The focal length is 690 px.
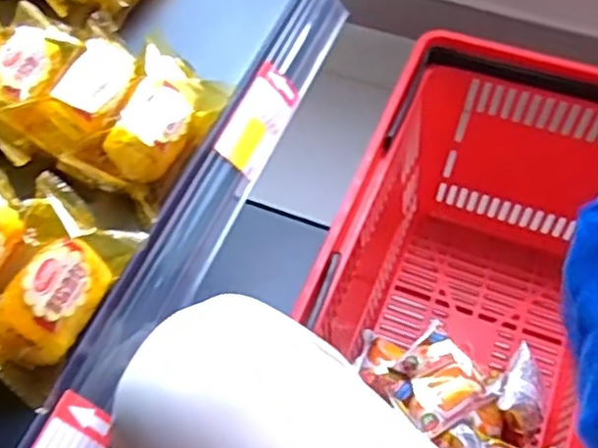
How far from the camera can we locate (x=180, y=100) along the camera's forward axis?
45.6 centimetres

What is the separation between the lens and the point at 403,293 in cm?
89.0

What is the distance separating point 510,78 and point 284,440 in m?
0.59

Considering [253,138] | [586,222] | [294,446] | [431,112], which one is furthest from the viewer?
[431,112]

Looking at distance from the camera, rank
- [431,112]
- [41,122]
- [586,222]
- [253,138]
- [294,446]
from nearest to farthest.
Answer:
[294,446] < [586,222] < [41,122] < [253,138] < [431,112]

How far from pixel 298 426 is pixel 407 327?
555mm

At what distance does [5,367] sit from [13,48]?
22.3 cm

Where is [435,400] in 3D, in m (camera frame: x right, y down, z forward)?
(0.135, 0.176, 0.685)

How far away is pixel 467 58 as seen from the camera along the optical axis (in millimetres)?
794

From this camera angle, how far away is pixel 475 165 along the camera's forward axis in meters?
0.88

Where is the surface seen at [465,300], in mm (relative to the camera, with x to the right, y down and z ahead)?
(206, 97, 876)

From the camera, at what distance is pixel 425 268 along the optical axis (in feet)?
2.96

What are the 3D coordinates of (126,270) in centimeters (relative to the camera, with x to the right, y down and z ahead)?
(-10.6, 2.9, 42.3)

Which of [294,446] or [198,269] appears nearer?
[294,446]

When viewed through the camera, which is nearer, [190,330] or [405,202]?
[190,330]

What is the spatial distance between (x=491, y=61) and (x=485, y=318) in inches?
11.88

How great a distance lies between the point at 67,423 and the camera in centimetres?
37.6

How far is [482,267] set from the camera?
905 mm

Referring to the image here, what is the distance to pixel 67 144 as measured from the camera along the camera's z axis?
448 millimetres

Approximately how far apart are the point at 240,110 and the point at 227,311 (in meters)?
0.18

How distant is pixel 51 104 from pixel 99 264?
11.7 centimetres

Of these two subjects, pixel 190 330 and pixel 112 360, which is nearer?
pixel 190 330

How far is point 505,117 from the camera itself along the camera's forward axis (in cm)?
81.4
